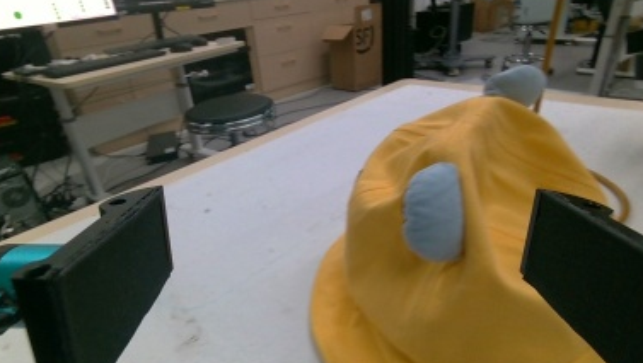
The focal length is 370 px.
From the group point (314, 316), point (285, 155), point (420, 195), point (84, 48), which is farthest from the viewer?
point (84, 48)

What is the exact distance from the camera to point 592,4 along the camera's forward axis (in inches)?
179.31

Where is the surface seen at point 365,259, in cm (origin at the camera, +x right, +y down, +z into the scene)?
(2.4, 4.3, 20.5)

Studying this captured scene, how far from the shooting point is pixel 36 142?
7.262 ft

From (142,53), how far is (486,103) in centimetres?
156.9

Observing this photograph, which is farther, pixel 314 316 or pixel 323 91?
pixel 323 91

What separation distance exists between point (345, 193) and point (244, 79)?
107.56 inches

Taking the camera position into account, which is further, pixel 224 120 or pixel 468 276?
pixel 224 120

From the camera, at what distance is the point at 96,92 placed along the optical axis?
218.0 cm

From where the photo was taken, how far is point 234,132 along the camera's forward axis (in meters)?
1.212

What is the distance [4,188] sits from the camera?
1280 millimetres

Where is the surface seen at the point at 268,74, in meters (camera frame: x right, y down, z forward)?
(-0.432, -0.876, 3.006)

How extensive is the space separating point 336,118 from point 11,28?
1.407 m

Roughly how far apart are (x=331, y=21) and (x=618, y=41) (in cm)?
206.1

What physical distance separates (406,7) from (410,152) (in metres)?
1.454

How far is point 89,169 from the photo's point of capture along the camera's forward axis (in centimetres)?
161.8

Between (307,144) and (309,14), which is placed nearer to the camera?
(307,144)

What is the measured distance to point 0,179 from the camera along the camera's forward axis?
1.269 m

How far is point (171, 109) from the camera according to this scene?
1.896 meters

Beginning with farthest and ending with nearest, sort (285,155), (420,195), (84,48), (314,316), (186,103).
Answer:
(84,48) > (186,103) > (285,155) > (314,316) > (420,195)

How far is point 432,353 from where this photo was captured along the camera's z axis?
0.171 meters

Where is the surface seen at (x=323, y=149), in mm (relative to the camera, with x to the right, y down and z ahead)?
(2, -42, 483)

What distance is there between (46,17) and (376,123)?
147.5 centimetres
